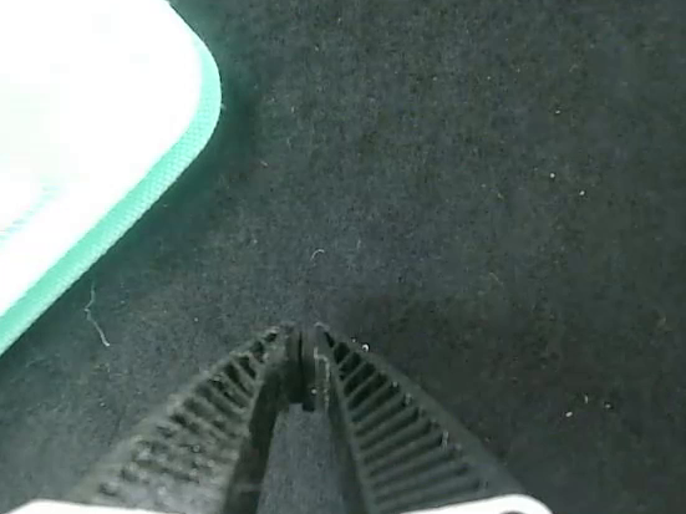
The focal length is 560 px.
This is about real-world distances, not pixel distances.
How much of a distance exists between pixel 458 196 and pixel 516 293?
3.0 centimetres

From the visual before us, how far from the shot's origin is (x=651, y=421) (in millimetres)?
142

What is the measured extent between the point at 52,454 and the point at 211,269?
0.068 meters

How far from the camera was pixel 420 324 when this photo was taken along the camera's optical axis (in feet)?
0.491

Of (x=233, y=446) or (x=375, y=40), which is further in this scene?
(x=375, y=40)

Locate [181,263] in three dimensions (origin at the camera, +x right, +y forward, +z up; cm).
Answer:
(-4.5, 15.8, -0.2)

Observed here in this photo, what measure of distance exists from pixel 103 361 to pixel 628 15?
17.0cm

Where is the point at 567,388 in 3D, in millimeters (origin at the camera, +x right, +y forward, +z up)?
(57, 144, -34)

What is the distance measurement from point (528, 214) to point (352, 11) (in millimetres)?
74

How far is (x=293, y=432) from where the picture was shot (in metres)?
0.151

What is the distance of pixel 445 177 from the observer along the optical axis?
153 millimetres

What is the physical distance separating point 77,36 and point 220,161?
55 mm

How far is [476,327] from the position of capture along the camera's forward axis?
0.486 ft

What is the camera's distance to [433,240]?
0.151m

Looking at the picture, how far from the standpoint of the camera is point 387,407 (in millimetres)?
102

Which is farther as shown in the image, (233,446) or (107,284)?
(107,284)

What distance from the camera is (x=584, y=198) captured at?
0.487 ft

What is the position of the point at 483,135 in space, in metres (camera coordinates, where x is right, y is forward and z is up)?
(0.038, 0.153, 0.033)

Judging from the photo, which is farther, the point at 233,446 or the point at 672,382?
the point at 672,382

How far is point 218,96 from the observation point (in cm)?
16.0

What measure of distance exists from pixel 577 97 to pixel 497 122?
0.84 inches
